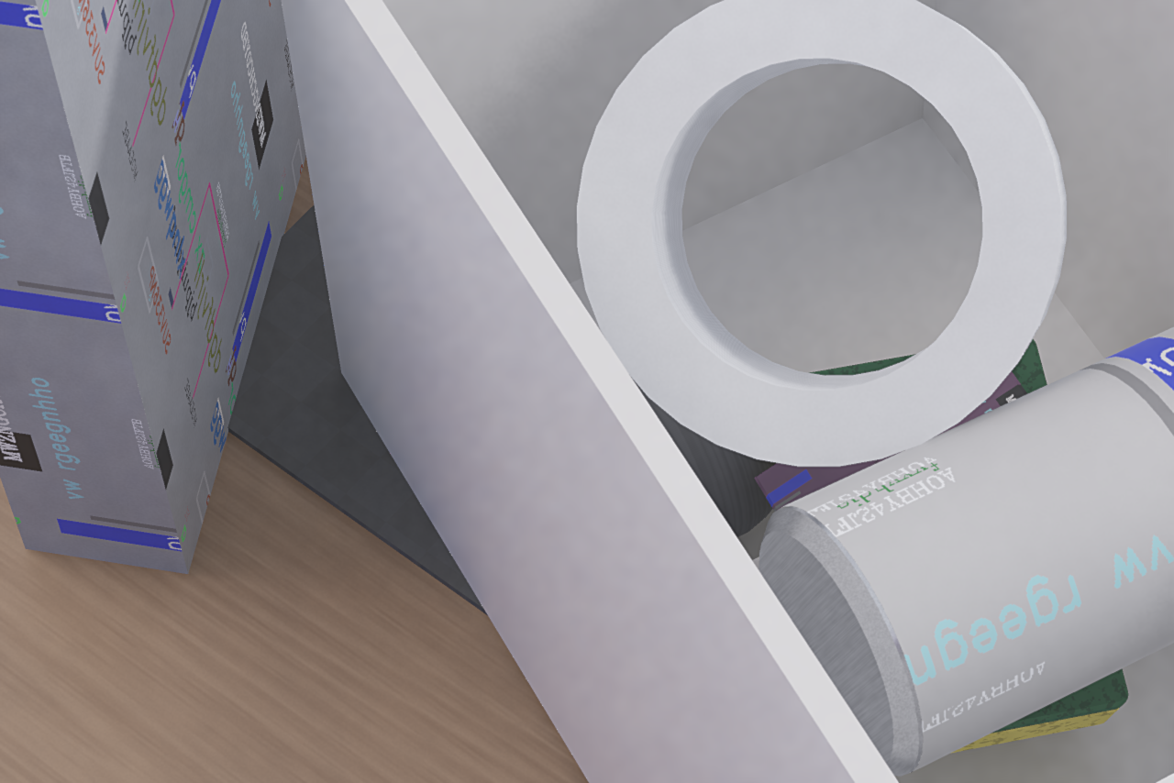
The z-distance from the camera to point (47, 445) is 33.5 inches.
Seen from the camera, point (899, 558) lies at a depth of 27.5 inches.
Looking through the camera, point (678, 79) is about 29.0 inches away.
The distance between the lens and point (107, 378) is 32.0 inches.
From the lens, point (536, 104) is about 33.9 inches away.
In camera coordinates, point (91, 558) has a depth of 35.5 inches.
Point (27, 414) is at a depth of 33.0 inches.
